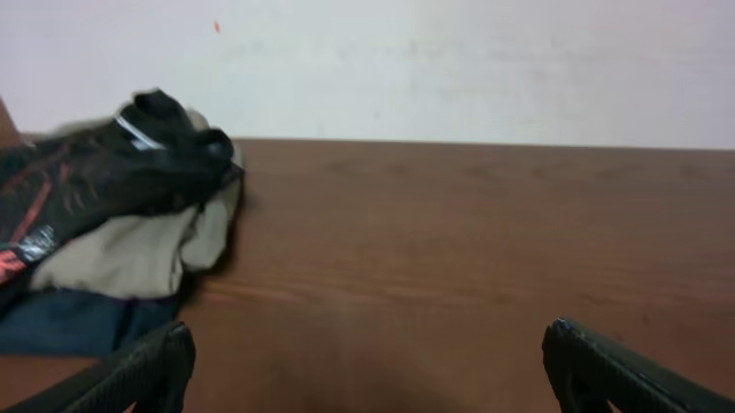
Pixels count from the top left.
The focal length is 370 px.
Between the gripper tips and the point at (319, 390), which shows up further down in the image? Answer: The point at (319, 390).
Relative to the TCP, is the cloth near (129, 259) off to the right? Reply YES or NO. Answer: NO.
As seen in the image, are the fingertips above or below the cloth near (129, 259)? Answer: Below.
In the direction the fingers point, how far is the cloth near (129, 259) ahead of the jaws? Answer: About 15.1 cm.
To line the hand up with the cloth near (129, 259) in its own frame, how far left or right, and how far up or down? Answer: 17.3 cm to the left, 7.9 cm down.
